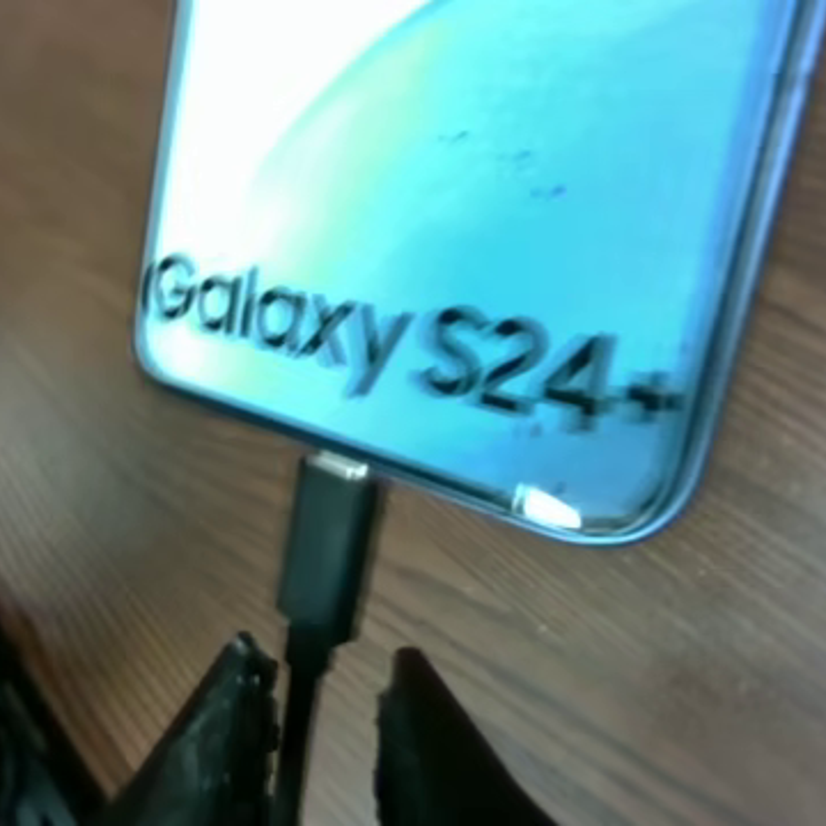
(1) Please say whether the phone near (466,186) lies to the right of the robot's hand. Reply YES or NO.
Solution: YES
(2) Along the gripper's forward direction, how far do the fingertips have left to the phone near (466,186) in meters?
Solution: 0.006 m
(3) To center the gripper's aim on the phone near (466,186), which vertical direction in the camera picture?
Solution: up
